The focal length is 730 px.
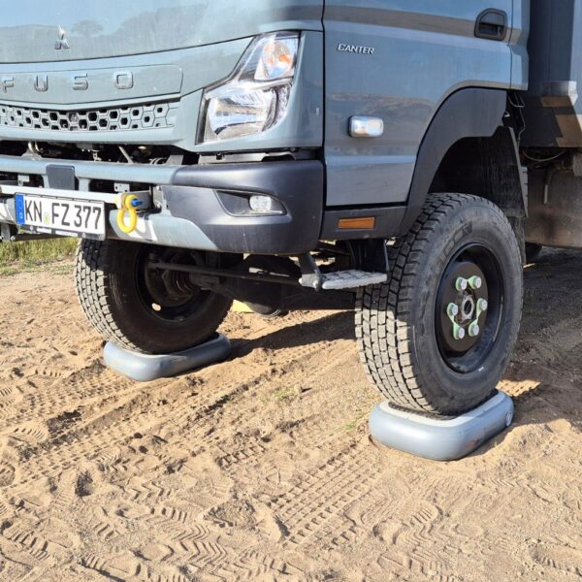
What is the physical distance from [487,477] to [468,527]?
38 cm

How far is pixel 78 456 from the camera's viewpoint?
314 cm

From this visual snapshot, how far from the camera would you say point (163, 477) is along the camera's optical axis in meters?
2.97

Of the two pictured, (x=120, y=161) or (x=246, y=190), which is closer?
(x=246, y=190)

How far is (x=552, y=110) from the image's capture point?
11.8 feet

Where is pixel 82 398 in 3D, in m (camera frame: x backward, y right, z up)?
(-3.79, -1.09, -0.56)

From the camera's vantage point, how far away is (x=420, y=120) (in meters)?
2.79

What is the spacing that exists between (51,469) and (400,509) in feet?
4.69

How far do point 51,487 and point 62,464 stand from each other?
0.21m

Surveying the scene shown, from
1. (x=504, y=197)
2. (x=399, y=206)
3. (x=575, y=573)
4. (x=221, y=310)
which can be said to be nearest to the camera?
(x=575, y=573)

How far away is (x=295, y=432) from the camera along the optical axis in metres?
3.38

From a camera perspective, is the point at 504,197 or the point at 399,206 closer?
the point at 399,206

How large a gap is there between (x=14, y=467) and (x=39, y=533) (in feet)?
1.80

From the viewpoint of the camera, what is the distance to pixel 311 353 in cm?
443

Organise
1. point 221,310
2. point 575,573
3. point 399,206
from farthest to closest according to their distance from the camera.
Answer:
point 221,310 > point 399,206 > point 575,573

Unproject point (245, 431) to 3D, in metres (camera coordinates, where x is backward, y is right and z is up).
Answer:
(-3.39, -0.21, -0.66)

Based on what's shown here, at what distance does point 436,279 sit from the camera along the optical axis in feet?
9.73

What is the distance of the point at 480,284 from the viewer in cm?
325

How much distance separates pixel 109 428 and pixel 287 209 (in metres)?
1.60

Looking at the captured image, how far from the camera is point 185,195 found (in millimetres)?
2578

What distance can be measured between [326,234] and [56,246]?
5918mm

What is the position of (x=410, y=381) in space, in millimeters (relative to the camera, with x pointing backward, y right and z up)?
(-2963, 489, -370)

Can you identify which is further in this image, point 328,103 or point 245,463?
point 245,463
